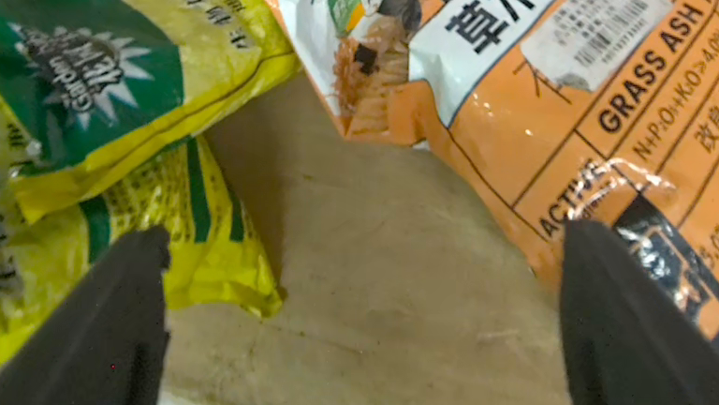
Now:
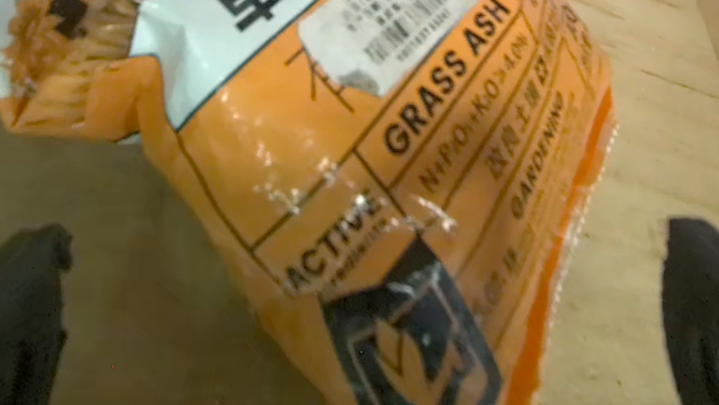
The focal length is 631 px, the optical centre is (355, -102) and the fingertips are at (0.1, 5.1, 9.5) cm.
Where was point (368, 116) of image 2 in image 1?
[583, 105]
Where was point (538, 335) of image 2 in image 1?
out of view
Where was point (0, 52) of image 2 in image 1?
[331, 87]
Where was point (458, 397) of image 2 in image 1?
[697, 322]
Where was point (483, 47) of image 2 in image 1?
[680, 45]
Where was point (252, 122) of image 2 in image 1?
[496, 116]
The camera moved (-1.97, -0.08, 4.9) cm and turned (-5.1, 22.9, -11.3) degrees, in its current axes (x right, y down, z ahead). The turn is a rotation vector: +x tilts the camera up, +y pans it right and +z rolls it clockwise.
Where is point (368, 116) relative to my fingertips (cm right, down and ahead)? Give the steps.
In image 1: (583, 105)
Lens distortion: small
Corrected for the turn = (583, 105) rotated by (5.1, -22.9, 11.3) degrees = (285, 50)
Shift in x = 285 - 368 = -83 px
Pixels from centre = 285 - 355 = -70 px
Depth = (focal length · move right - pixels from centre · move ahead) / shift = (631 · (-1.97) - (-70) · 4.9) / (-83) = (-1243.07 - (-343)) / (-83) = -900.07 / (-83) = 10.8 cm
Right of the camera ≈ 0.2 cm
Down from the camera ≈ 3.5 cm
From the fingertips = (right, down, depth) - fingertips = (0.2, 3.5, 10.8) - (0.1, 5.1, 9.5) = (0.1, -1.6, 1.3) cm
Between the fingers? no
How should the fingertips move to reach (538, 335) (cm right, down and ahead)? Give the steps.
In image 1: out of view, so can't triangulate
Depth ≈ 12.9 cm
Right of the camera ≈ 3.8 cm
Down from the camera ≈ 8.3 cm
From the fingertips = (right, down, depth) - fingertips = (3.8, 8.3, 12.9) - (0.1, 5.1, 9.5) = (3.7, 3.2, 3.4) cm
Between the fingers? no
